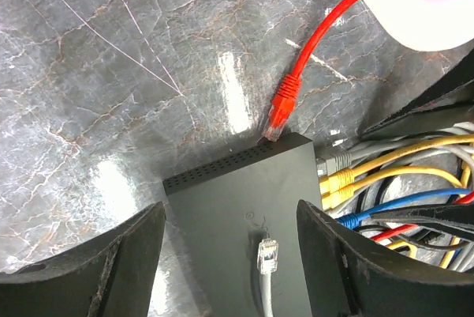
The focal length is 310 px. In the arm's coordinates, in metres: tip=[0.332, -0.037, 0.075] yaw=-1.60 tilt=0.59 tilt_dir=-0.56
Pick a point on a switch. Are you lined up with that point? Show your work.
Switch: pixel (237, 216)
Going straight down, the gripper lands at: (205, 173)
Error right in the image ≈ 0.019 m
Error up in the image ≈ -0.030 m
Image right, in the arm's axes = (cos(yaw), sin(yaw)) = (cos(-1.60), sin(-1.60)) = (-0.029, -1.000)
Image up, in the arm's axes = (-sin(yaw), cos(yaw)) = (1.000, -0.029)
Move = error right × image right + error up × image up = 0.019 × (-0.029, -1.000) + (-0.030) × (1.000, -0.029) = (-0.031, -0.018) m
Goal = tip + move = (0.332, -0.037) + (-0.031, -0.018) = (0.301, -0.055) m
Length of the move = √((-0.031)² + (-0.018)²) = 0.036 m
Lined up (within 0.02 m)? 0.036 ≥ 0.02, so no
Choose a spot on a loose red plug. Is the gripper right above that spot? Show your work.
Loose red plug: pixel (284, 110)
Going straight down, the gripper lands at: (205, 173)
Error right in the image ≈ 0.058 m
Error up in the image ≈ 0.033 m
Image right, in the arm's axes = (cos(yaw), sin(yaw)) = (cos(-1.60), sin(-1.60)) = (-0.029, -1.000)
Image up, in the arm's axes = (-sin(yaw), cos(yaw)) = (1.000, -0.029)
Move = error right × image right + error up × image up = 0.058 × (-0.029, -1.000) + 0.033 × (1.000, -0.029) = (0.031, -0.059) m
Goal = tip + move = (0.332, -0.037) + (0.031, -0.059) = (0.363, -0.096) m
Length of the move = √(0.031² + (-0.059)²) = 0.067 m
Lined up (within 0.02 m)? 0.067 ≥ 0.02, so no
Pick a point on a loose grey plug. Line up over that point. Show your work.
Loose grey plug: pixel (266, 256)
Going straight down, the gripper lands at: (205, 173)
Error right in the image ≈ 0.037 m
Error up in the image ≈ -0.060 m
Image right, in the arm's axes = (cos(yaw), sin(yaw)) = (cos(-1.60), sin(-1.60)) = (-0.029, -1.000)
Image up, in the arm's axes = (-sin(yaw), cos(yaw)) = (1.000, -0.029)
Move = error right × image right + error up × image up = 0.037 × (-0.029, -1.000) + (-0.060) × (1.000, -0.029) = (-0.061, -0.035) m
Goal = tip + move = (0.332, -0.037) + (-0.061, -0.035) = (0.271, -0.072) m
Length of the move = √((-0.061)² + (-0.035)²) = 0.070 m
Lined up to begin with (within 0.02 m)? 0.070 ≥ 0.02, so no
